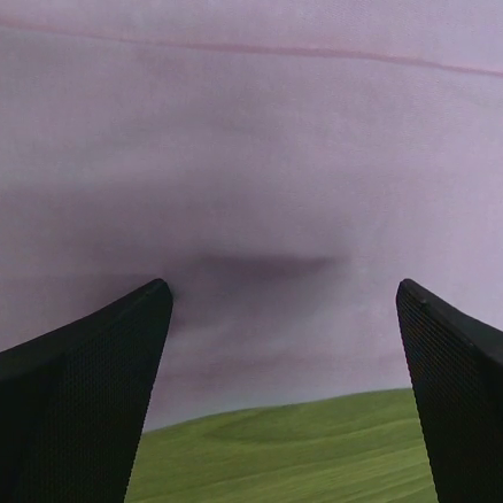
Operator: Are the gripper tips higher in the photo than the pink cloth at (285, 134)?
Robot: No.
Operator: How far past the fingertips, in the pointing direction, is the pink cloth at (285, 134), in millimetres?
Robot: About 40 mm along the axis.
